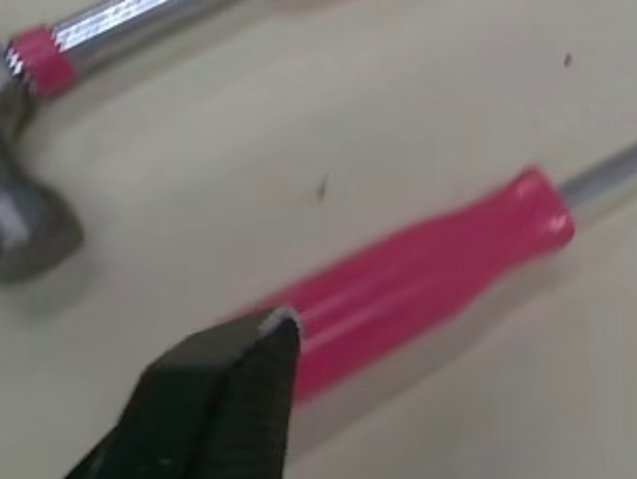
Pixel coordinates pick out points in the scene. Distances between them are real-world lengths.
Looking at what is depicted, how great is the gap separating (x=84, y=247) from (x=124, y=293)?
0.012m

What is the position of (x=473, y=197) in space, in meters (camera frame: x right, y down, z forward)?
(0.034, -0.009, 0.175)

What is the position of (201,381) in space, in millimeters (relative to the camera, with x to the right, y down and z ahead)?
(-10, 13, 75)

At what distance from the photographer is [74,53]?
6.58 inches

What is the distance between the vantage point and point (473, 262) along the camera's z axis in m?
0.154

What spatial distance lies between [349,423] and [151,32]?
89mm

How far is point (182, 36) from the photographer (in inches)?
7.01

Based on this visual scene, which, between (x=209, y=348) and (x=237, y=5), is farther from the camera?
(x=237, y=5)

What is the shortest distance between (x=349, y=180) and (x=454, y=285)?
36 millimetres

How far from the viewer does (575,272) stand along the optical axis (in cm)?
16.9

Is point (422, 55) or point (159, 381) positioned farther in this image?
point (422, 55)

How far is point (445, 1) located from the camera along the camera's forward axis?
7.36 inches

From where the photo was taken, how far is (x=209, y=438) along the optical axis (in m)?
0.069

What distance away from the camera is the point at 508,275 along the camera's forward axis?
0.169 metres

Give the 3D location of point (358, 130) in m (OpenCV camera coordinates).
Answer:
(0.009, -0.023, 0.178)

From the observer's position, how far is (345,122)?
17.8 centimetres

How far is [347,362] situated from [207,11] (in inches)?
3.23

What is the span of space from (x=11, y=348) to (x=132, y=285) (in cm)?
2.4

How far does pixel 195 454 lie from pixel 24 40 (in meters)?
0.121

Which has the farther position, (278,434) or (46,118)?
(46,118)

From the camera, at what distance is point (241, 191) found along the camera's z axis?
172 millimetres
